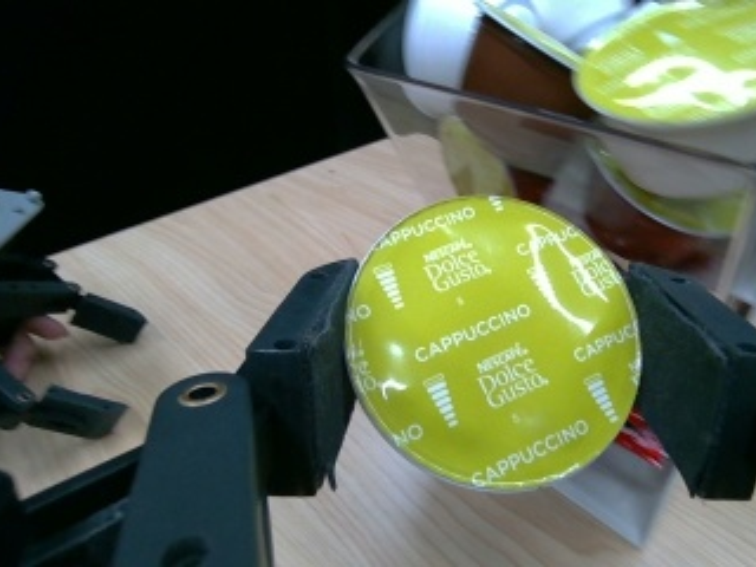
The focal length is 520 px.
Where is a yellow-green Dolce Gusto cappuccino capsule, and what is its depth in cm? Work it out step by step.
Position in the image: (494, 339)
Edges: (492, 197), (492, 490)
Apparent size = 490 − 197 = 293 px
Real size ≈ 4.7 cm
Distance from the camera = focal length × real size / apparent size = 520 × 4.7 / 293 = 8.3 cm
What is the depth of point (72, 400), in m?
0.26
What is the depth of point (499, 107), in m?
0.13
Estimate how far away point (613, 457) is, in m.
0.28
